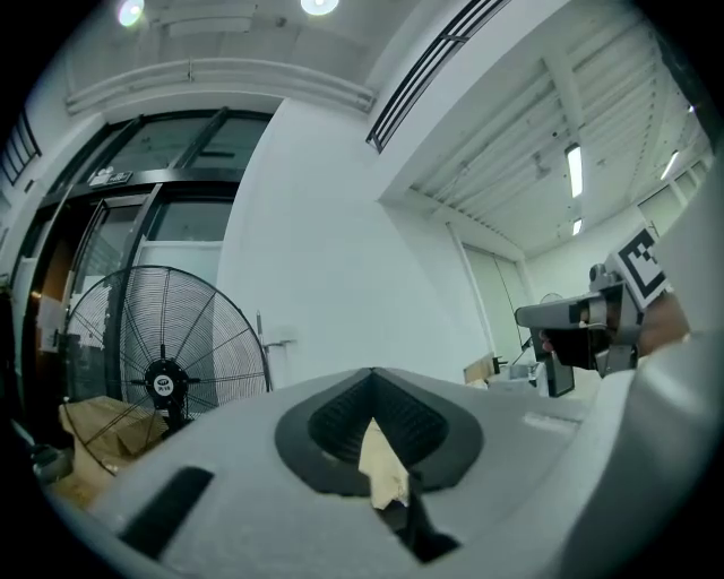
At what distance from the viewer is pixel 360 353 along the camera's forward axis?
97.0 cm

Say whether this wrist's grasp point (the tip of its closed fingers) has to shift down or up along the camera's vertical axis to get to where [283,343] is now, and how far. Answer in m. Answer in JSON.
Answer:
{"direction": "down", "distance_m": 0.234}

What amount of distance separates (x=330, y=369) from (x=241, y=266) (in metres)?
0.743

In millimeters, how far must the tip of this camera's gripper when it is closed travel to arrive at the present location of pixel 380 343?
997

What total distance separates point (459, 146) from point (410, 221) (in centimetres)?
92.1

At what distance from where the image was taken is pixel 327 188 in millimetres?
1296

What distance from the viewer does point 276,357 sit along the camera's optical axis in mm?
755

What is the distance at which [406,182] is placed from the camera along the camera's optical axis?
1.378 m

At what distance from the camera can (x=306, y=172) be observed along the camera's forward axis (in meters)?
1.251

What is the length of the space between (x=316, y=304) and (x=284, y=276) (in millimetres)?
242

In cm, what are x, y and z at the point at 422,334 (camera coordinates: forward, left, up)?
(124.5, -43.0, -36.5)

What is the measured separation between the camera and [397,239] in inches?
58.15

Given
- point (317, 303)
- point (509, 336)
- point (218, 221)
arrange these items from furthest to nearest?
point (509, 336) > point (218, 221) > point (317, 303)

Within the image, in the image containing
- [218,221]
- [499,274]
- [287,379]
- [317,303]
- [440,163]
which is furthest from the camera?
[499,274]

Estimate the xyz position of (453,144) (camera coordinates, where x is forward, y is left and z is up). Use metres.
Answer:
(1.243, -0.827, 1.360)

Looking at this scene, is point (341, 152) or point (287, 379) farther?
point (341, 152)

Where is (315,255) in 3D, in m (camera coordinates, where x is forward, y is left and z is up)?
(1.045, 0.322, 0.200)

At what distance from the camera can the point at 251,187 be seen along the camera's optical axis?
0.973 meters

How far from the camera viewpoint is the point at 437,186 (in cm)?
175.2

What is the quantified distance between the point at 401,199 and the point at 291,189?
104.1 cm

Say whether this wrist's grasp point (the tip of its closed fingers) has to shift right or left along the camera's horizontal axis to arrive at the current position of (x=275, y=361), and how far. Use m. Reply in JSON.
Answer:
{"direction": "left", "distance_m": 0.455}

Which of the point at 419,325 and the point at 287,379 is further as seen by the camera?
the point at 419,325

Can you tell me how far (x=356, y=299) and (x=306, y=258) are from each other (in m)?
0.407

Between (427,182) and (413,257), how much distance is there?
3.178ft

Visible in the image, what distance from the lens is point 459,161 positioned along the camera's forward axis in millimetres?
1418

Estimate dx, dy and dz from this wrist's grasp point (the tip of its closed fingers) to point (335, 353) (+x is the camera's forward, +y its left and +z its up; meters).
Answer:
(0.793, 0.178, -0.318)
